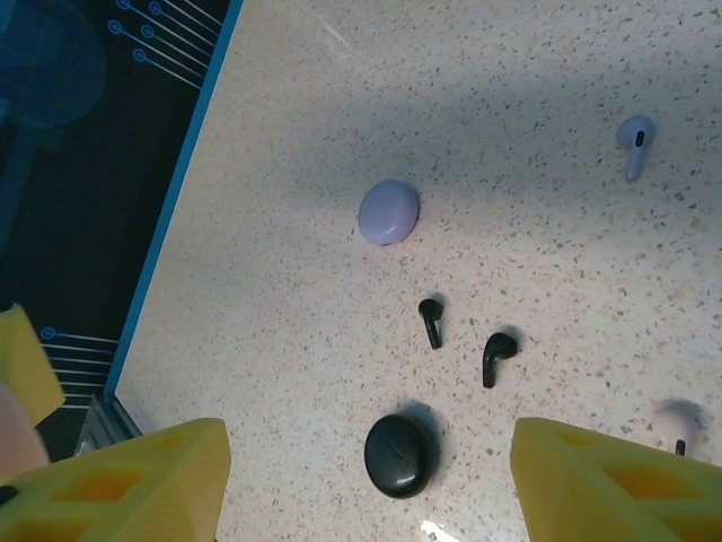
Q: Set the gripper width for the black round case near (398,454): how wide is it, in centimetres? Number only.
A: 4.6
Q: farther from camera: the lavender case near (388,211) or the lavender earbud near (634,141)?
A: lavender case
Q: What is the Euclidean distance between the lavender earbud near (634,141) and the black round case near (398,454), in centimetres? Number only.
A: 21.1
